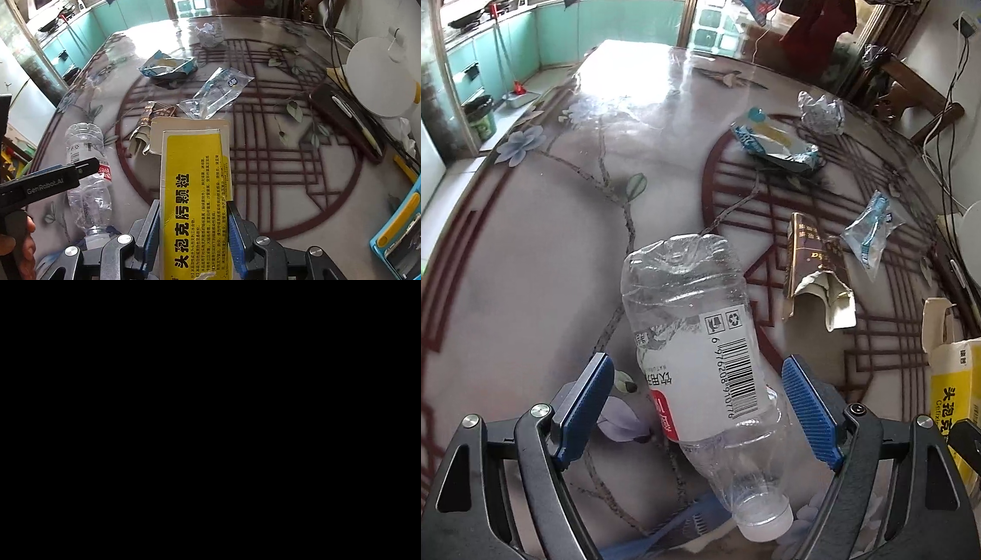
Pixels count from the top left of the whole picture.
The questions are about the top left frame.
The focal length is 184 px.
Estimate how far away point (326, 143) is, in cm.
20.9
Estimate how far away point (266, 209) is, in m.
0.188
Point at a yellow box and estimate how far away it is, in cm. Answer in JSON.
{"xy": [197, 210], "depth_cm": 10.2}
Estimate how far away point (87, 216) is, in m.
0.192
